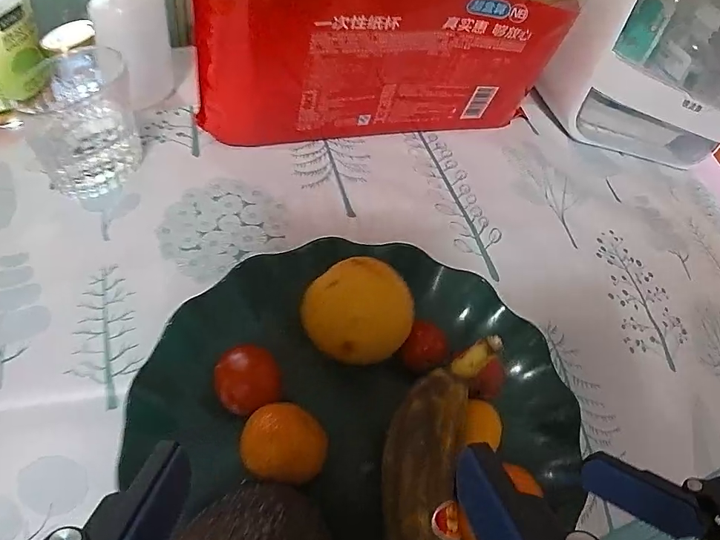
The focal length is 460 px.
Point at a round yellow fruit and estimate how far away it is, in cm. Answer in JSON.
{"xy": [355, 310], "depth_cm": 21.4}
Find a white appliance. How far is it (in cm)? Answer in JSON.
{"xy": [652, 29], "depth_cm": 28.6}
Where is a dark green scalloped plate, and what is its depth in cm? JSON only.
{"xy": [252, 303], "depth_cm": 24.4}
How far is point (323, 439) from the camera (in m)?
0.20
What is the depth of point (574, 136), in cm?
37.0
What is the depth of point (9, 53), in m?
0.26
